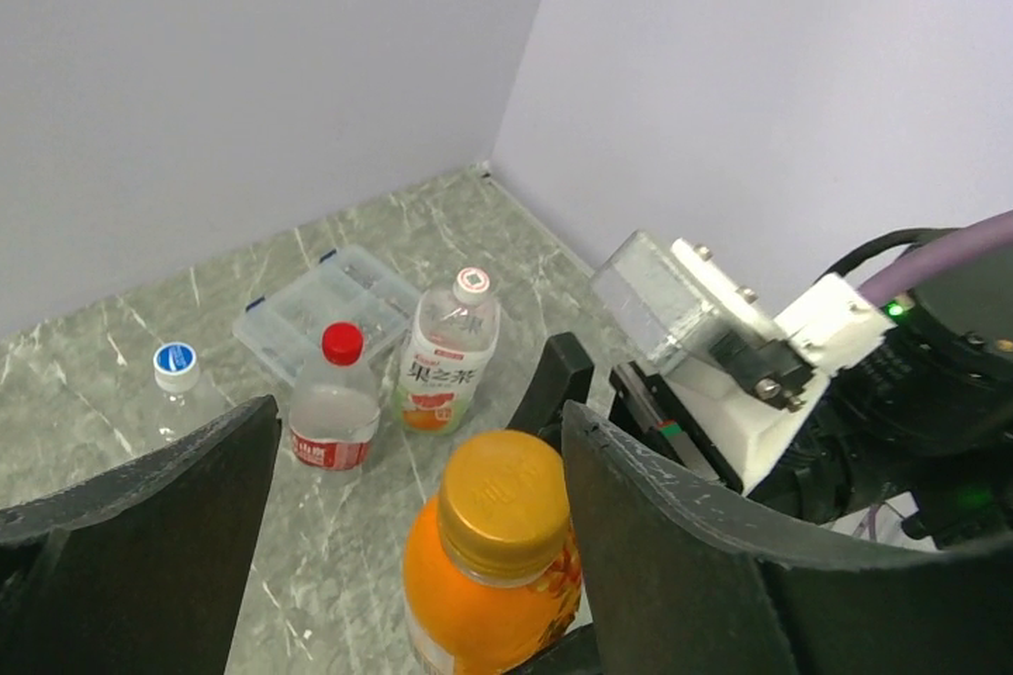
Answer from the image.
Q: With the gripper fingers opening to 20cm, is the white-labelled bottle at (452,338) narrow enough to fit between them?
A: Yes
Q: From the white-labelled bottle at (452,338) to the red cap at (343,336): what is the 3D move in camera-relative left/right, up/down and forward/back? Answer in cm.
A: 8.5cm left, 0.1cm up, 8.8cm back
